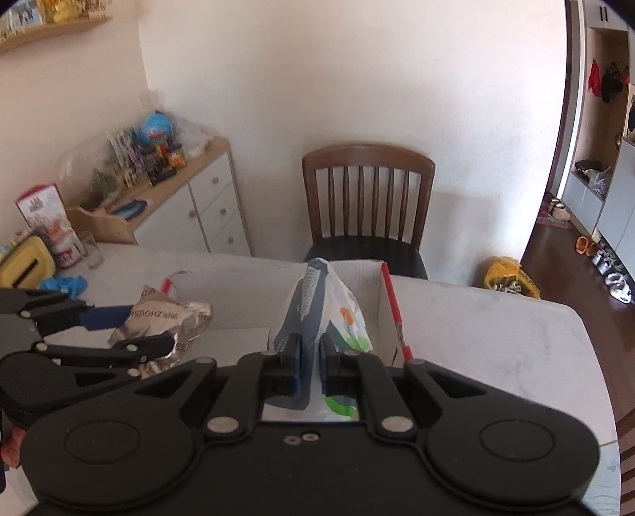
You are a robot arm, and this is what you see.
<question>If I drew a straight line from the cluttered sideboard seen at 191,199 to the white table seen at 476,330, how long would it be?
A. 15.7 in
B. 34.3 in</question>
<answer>B.</answer>
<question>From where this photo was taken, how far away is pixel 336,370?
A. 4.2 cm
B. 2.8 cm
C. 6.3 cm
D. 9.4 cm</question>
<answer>D.</answer>
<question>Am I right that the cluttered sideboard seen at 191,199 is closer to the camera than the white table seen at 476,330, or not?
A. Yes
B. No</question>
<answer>B.</answer>
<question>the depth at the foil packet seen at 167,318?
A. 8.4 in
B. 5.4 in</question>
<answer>A.</answer>
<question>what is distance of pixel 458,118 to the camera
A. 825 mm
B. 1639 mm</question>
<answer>A.</answer>
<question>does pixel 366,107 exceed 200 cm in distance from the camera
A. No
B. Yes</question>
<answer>A.</answer>
